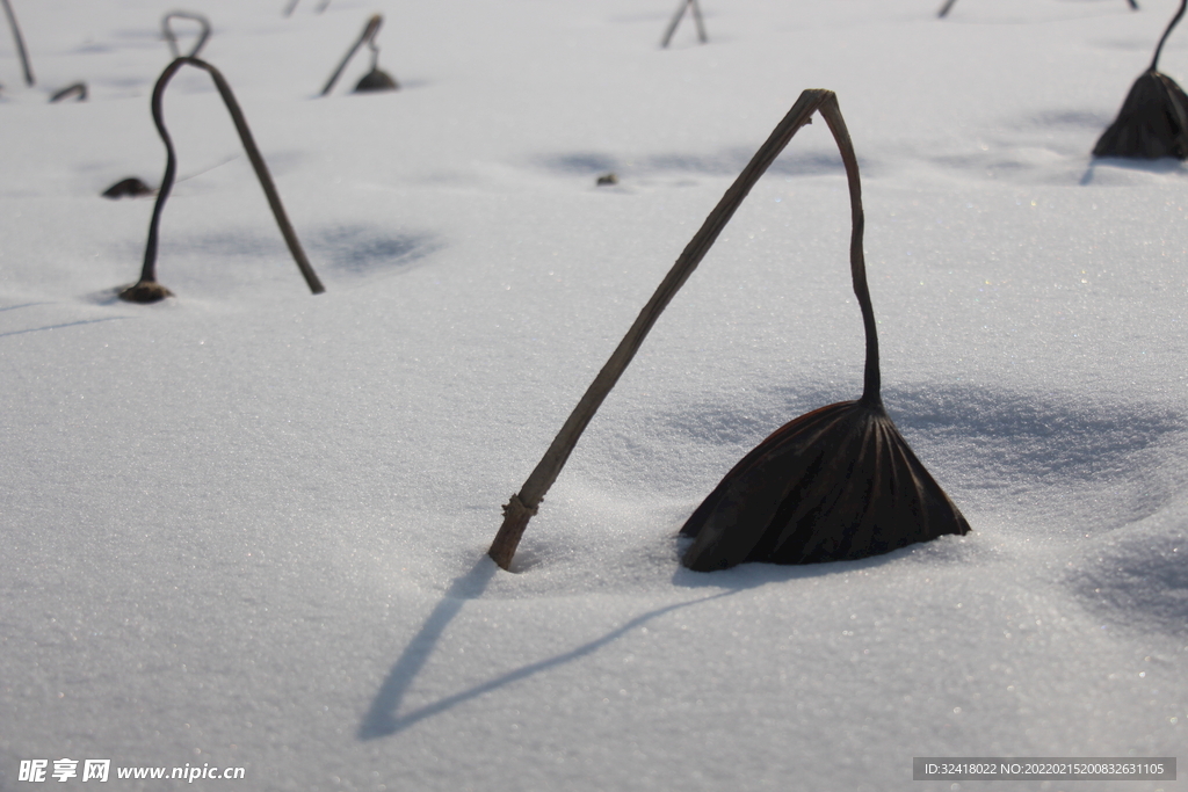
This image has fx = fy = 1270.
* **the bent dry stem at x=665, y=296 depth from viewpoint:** 449 millimeters
